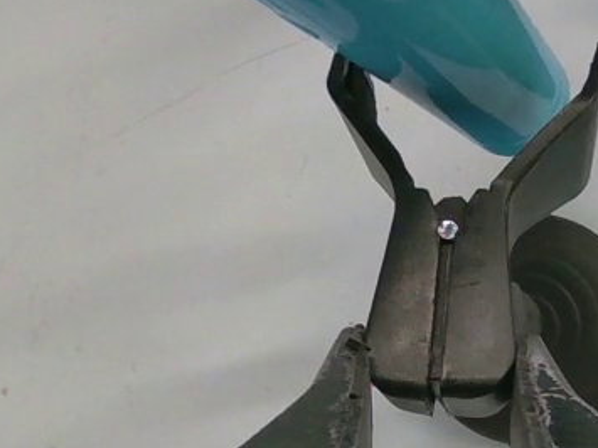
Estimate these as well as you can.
- lens-to-spot at pixel 56,182 distance: 46.6 centimeters.
- depth at the spot at pixel 543,26: 35.0 centimeters.
- the spot at pixel 499,59 distance to camera: 14.2 centimeters.
- distance from camera to the spot at pixel 593,7: 34.1 centimeters.
- the spot at pixel 418,256 depth (from camera): 13.5 centimeters.
- the spot at pixel 229,400 depth: 39.9 centimeters.
